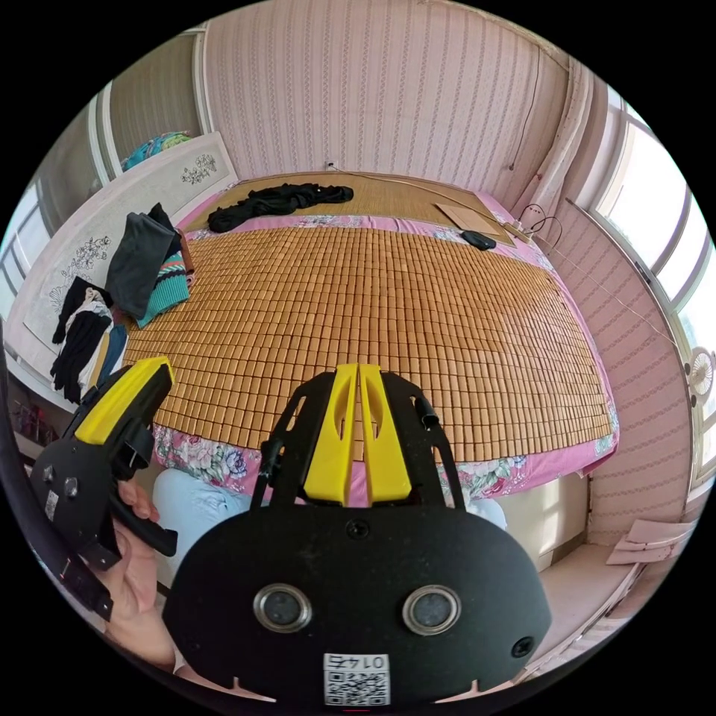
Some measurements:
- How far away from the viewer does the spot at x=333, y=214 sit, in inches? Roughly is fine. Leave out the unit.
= 31
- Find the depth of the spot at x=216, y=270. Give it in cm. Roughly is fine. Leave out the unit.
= 59
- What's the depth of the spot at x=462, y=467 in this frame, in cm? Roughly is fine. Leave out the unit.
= 36
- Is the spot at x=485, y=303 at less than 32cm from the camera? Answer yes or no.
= No
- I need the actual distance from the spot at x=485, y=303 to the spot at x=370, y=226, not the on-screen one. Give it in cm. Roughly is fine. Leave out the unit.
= 53
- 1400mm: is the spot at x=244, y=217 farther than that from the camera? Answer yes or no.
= No
